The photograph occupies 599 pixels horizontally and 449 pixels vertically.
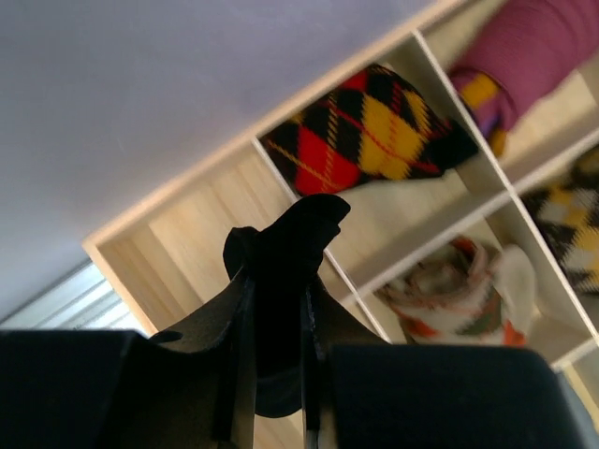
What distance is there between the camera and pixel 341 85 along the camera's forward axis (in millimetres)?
193

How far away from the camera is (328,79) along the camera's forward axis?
19.6cm

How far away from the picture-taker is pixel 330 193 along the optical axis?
20.7cm

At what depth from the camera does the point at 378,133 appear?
18.5 cm

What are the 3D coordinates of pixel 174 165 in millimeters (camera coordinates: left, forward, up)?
(63, 187, 32)

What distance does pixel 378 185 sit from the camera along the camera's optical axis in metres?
0.25

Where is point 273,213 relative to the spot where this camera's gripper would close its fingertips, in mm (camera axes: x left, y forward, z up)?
(11, 99, 27)

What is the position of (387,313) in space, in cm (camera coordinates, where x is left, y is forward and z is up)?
(-6.2, 25.3, -6.0)

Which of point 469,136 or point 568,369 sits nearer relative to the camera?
point 469,136

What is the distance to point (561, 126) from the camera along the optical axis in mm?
239

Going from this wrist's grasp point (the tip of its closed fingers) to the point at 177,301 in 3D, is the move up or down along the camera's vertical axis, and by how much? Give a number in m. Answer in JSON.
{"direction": "down", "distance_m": 0.034}

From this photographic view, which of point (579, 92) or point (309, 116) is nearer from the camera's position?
point (309, 116)

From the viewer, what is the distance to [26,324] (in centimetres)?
26.7

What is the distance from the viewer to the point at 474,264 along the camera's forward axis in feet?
0.68

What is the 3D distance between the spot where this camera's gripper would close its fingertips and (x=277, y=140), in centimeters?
7.7

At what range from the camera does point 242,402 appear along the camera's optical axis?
0.265 ft

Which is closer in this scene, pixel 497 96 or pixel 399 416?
pixel 399 416

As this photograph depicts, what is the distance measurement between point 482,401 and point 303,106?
18.5cm

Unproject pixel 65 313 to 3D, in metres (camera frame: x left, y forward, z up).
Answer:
(0.168, 0.262, -0.063)

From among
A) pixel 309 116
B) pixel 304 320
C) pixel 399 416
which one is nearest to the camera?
pixel 399 416

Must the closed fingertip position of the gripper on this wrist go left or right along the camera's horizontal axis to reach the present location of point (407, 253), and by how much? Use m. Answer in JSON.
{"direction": "right", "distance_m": 0.070}

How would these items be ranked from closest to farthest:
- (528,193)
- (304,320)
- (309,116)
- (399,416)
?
1. (399,416)
2. (304,320)
3. (309,116)
4. (528,193)

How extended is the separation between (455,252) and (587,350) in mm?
101

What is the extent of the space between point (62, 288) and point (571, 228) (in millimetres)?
339

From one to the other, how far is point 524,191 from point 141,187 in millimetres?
229

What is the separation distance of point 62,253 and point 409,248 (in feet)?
0.69

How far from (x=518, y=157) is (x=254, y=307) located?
0.723 feet
